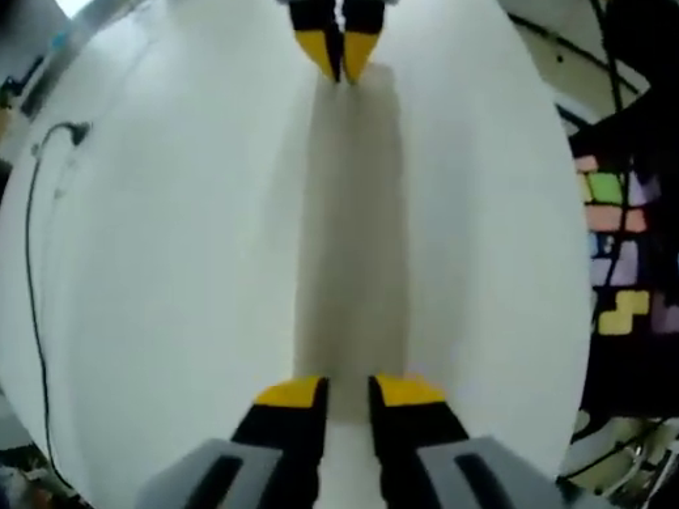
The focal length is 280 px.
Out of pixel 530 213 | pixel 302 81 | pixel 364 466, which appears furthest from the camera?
pixel 302 81

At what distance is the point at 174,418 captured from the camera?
0.15m

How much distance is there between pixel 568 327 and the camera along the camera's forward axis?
14.3 cm

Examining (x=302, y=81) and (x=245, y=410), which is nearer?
(x=245, y=410)

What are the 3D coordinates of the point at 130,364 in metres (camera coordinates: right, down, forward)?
(-0.169, 0.087, 0.159)

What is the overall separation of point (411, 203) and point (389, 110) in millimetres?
79

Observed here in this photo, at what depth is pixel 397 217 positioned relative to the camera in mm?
166

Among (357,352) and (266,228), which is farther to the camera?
(266,228)

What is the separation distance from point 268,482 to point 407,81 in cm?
26.1

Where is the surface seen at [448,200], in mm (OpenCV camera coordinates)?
(72, -36, 169)

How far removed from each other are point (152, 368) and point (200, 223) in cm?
11.7

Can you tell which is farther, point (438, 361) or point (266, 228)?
point (266, 228)

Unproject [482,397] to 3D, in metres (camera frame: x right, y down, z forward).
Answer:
(0.090, 0.091, 0.140)

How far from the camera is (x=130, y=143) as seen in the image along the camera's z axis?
0.687ft

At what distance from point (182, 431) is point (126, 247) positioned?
15.3 centimetres

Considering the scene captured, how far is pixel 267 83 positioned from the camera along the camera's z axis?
0.21m

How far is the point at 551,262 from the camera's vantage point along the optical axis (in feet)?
0.51

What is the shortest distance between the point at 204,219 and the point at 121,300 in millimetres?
105

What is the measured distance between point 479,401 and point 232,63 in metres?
0.36

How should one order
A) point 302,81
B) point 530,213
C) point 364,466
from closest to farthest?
1. point 364,466
2. point 530,213
3. point 302,81

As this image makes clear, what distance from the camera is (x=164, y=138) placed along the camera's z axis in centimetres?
20.3

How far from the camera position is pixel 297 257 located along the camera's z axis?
0.548ft

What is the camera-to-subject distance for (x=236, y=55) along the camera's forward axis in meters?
0.22
